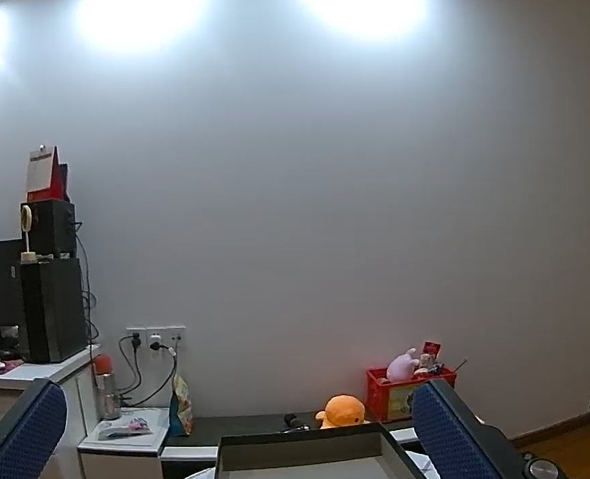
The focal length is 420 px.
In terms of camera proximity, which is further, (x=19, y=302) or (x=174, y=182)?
(x=174, y=182)

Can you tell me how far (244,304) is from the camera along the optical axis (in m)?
1.644

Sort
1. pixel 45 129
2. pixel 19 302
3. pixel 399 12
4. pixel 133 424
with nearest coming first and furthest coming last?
pixel 19 302
pixel 133 424
pixel 45 129
pixel 399 12

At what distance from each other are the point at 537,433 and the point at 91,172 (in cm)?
251.6

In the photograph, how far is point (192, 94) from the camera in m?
1.666

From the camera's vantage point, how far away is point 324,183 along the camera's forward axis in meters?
1.707

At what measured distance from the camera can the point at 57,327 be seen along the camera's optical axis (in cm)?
127.4

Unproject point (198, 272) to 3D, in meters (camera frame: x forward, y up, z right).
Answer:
(1.630, -0.130, -0.382)

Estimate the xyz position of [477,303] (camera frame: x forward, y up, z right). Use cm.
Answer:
(176.6, -27.8, 83.9)

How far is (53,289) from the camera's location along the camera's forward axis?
4.191 feet

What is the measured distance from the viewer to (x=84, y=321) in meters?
1.484

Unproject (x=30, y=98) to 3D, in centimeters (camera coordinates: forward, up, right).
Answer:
(158.6, 68.5, -120.3)

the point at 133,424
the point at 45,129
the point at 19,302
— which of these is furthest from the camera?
the point at 45,129

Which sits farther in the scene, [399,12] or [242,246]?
[399,12]

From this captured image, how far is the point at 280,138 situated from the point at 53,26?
1.270m

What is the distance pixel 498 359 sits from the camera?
69.59 inches

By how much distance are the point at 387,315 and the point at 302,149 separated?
30.38 inches

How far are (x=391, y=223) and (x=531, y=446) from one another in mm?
1402

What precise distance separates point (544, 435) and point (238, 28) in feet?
8.303

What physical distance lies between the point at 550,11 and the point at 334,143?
1.768m

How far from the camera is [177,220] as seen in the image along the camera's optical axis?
1631 millimetres

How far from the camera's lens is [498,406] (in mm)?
1757

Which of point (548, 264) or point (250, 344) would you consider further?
point (548, 264)
